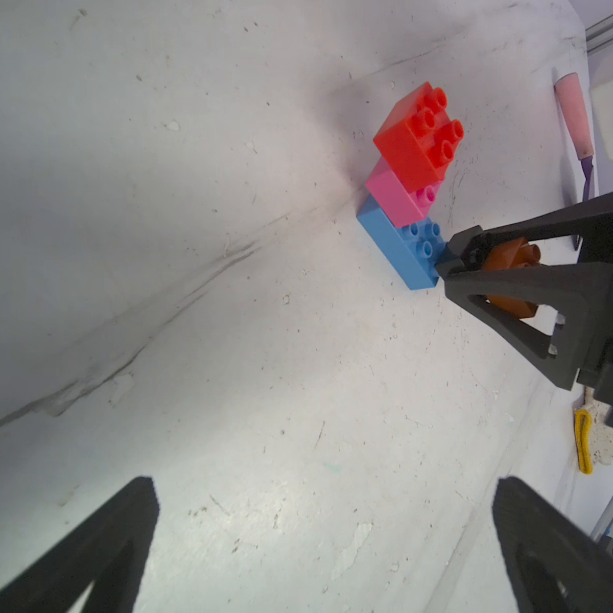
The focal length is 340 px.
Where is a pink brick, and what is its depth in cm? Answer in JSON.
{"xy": [404, 205], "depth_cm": 17.8}
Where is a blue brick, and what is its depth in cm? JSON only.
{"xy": [411, 245], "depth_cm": 20.4}
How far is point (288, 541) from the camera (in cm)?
16.0
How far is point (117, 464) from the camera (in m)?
0.120
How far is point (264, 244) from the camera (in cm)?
16.3
